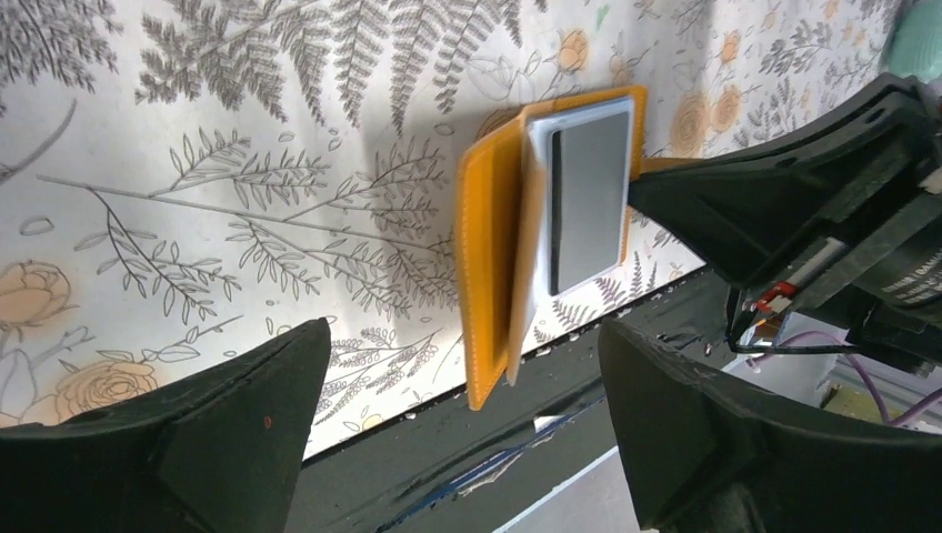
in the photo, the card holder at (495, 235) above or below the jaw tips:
above
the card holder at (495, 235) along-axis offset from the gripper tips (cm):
5
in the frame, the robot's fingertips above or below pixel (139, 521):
above
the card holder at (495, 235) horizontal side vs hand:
right
